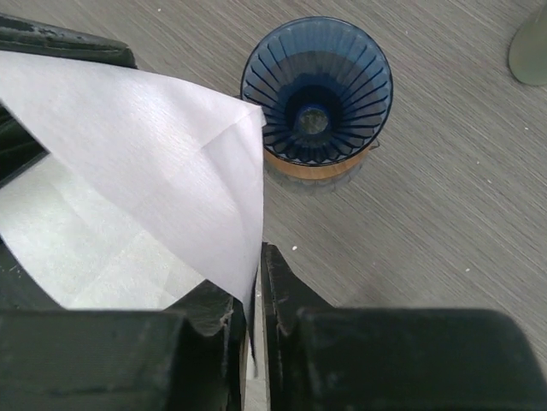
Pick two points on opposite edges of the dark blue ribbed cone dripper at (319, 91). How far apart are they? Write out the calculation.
Actual size ~ 9.5 cm
Edge pixels: (287, 23), (351, 156)
Size in the image = sqrt((351 - 287)**2 + (156 - 23)**2) = 148 px
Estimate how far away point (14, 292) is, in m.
0.415
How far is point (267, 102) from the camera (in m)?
0.267
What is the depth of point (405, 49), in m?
0.384
